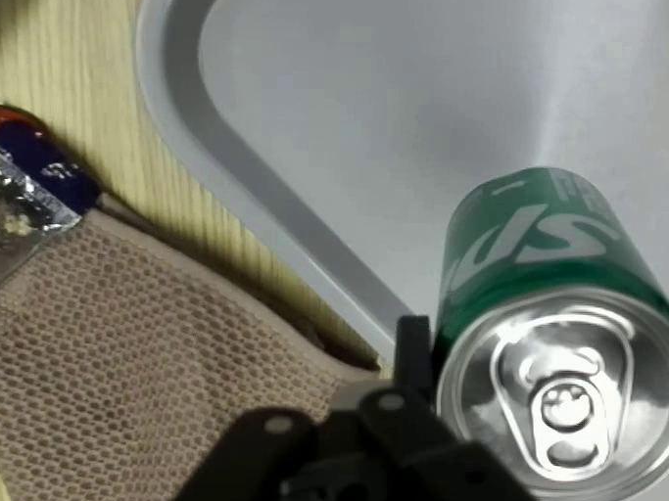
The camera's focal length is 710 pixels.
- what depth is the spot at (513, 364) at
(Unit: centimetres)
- I'd estimate 14.3 cm.
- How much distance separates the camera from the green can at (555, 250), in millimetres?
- 151 mm from the camera.
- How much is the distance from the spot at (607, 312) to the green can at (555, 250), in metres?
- ~0.020 m
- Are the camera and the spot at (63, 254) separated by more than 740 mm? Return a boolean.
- false
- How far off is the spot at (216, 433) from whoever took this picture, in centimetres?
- Close to 30.4 cm.
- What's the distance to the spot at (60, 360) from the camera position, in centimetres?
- I'd estimate 33.0 cm.
